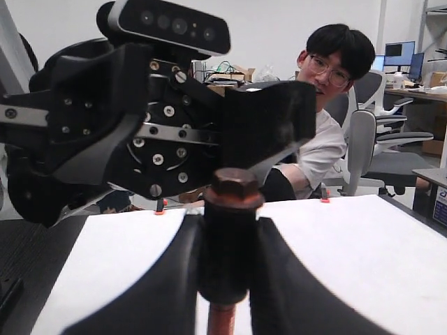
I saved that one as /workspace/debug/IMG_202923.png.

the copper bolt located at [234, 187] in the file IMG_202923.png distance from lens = 103 millimeters
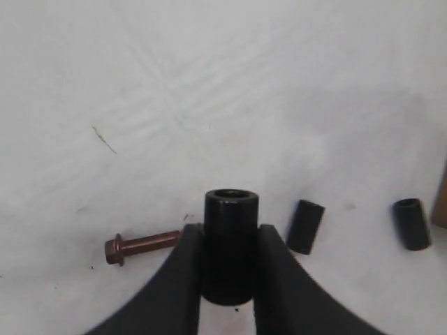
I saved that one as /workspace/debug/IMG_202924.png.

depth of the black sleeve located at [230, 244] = 103 millimeters
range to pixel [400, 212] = 257 millimeters
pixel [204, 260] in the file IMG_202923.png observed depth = 87 millimeters
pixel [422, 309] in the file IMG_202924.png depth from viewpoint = 284 millimeters
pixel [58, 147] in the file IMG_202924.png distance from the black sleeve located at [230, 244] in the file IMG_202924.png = 170 millimeters
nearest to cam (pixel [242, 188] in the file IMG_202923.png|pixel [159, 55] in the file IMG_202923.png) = Pixel [242, 188] in the file IMG_202923.png
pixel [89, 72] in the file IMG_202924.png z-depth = 222 millimeters
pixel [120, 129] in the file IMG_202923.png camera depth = 126 millimeters
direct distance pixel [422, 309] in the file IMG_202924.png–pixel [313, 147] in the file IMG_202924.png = 170 millimeters
